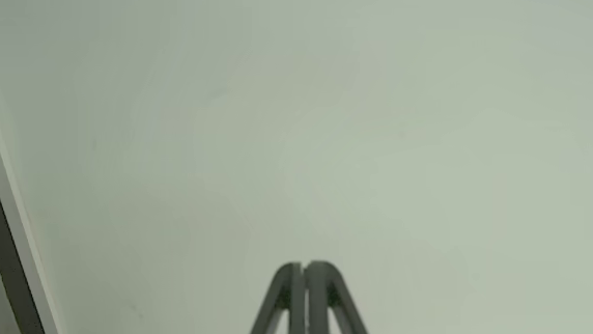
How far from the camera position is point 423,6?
617 mm

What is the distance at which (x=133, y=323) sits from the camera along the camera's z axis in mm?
819

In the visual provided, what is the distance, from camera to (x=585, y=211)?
71.0 centimetres

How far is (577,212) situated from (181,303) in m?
0.613

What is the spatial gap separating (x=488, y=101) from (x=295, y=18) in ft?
0.864

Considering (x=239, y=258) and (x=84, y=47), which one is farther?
(x=239, y=258)

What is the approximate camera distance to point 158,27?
636mm

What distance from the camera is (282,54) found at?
643 mm

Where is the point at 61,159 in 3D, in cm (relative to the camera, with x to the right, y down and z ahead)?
(-32.7, -1.0, 70.7)

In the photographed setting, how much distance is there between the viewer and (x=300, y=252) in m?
0.753

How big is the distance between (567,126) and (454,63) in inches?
6.92

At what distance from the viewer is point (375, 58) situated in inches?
25.28

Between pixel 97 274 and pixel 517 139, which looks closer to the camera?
pixel 517 139

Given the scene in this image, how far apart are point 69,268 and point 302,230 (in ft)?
1.228

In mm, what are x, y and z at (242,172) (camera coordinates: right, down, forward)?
(-75, 9, 706)

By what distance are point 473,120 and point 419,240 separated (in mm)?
187

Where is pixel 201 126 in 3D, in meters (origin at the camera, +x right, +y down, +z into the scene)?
(-0.125, -0.053, 0.682)

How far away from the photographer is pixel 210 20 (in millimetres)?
630

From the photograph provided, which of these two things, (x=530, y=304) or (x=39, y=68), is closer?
(x=39, y=68)

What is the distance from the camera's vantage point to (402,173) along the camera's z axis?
69.9 cm

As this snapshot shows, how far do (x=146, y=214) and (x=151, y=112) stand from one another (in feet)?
0.507
